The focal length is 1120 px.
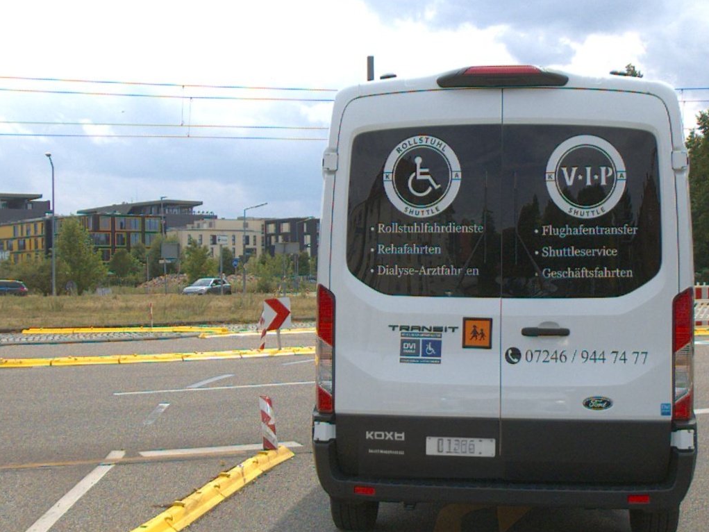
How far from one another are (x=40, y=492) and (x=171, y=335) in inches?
591

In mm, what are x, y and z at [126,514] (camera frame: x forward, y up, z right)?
(7064, -1483, -1427)

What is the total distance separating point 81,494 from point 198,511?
115 cm

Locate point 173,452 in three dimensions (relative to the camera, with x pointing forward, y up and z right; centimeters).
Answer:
(954, -151, -153)

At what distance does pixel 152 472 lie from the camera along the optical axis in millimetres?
8506

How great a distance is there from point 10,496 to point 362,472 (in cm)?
328

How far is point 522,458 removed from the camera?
5.36 meters

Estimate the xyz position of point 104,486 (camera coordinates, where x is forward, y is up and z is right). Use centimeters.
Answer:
(810, -151, -179)

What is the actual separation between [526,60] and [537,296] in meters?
1.09

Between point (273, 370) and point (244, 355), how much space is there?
2145mm

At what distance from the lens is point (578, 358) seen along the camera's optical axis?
5.36 meters

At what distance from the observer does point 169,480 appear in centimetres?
844

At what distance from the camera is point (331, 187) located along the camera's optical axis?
562 centimetres

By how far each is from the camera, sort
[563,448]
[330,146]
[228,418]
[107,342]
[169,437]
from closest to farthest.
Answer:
[563,448] → [330,146] → [169,437] → [228,418] → [107,342]

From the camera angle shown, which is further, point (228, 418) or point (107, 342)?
point (107, 342)

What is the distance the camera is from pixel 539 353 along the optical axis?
5.36m

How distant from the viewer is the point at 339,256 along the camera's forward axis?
5615 millimetres

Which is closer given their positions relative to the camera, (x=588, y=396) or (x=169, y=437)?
(x=588, y=396)

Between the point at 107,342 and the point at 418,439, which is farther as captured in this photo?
the point at 107,342

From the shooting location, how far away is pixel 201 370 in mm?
16212

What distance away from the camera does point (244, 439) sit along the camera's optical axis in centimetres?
957

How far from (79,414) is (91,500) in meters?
4.33

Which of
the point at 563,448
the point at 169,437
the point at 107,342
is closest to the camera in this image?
the point at 563,448
